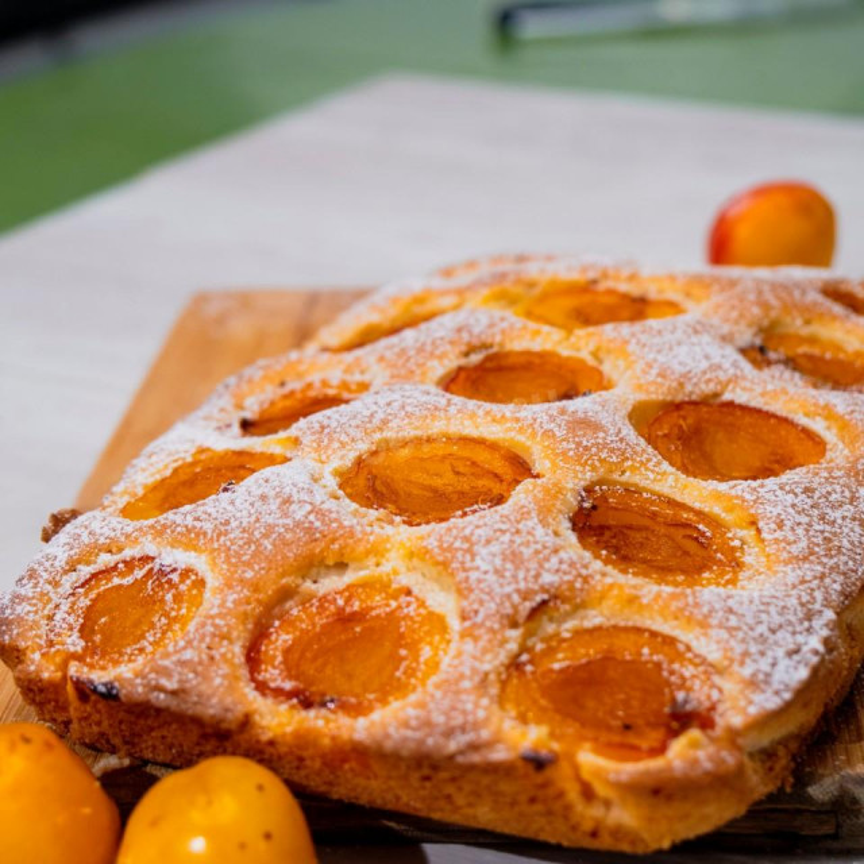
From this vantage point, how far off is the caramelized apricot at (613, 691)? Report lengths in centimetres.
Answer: Roughly 36.2 centimetres.
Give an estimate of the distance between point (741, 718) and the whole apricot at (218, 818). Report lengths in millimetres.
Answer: Roughly 106 millimetres.
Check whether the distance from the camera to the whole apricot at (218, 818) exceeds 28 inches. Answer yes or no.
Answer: No.
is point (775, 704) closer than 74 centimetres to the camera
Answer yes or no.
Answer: Yes.
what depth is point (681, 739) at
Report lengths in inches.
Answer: Roughly 13.8 inches.
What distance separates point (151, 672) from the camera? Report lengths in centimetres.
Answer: Roughly 37.4 centimetres.
